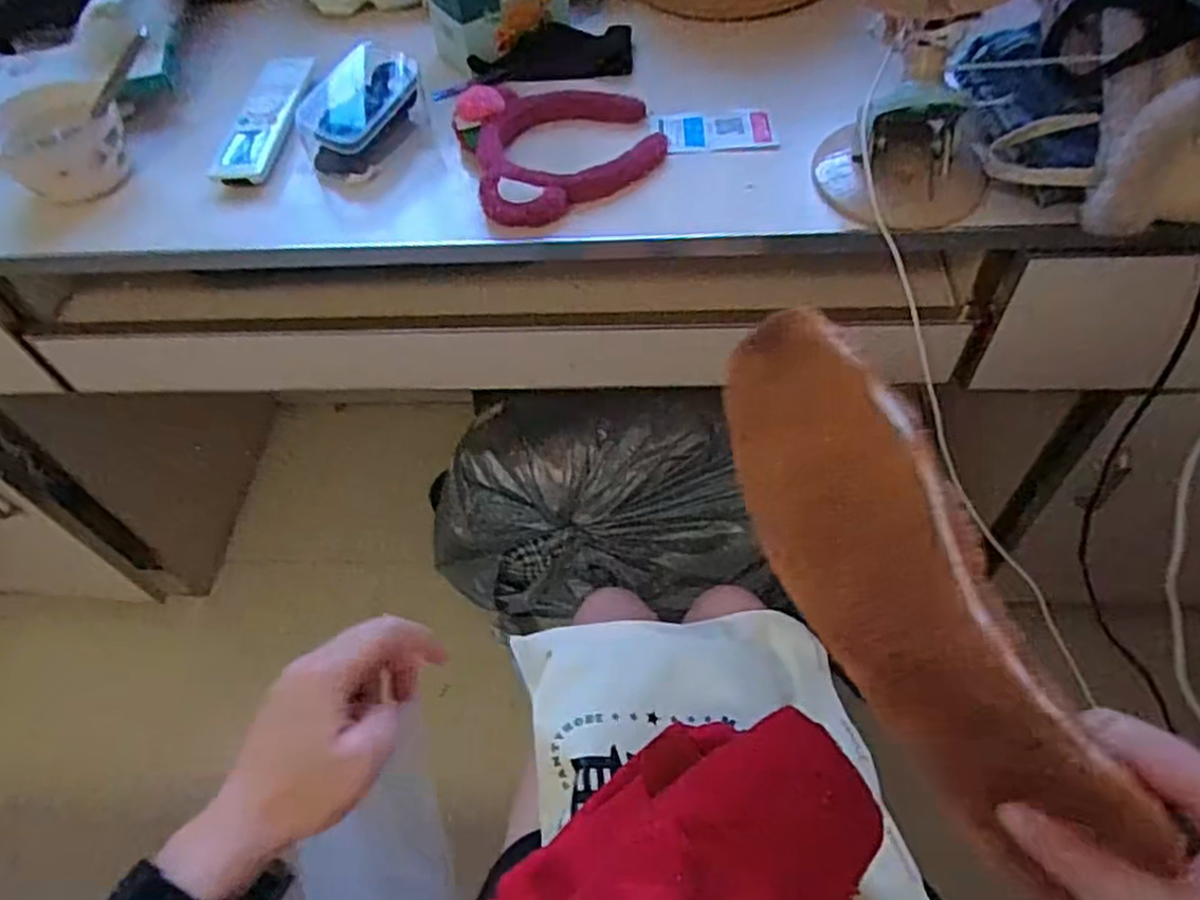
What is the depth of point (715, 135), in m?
0.658
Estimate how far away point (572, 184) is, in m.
0.631
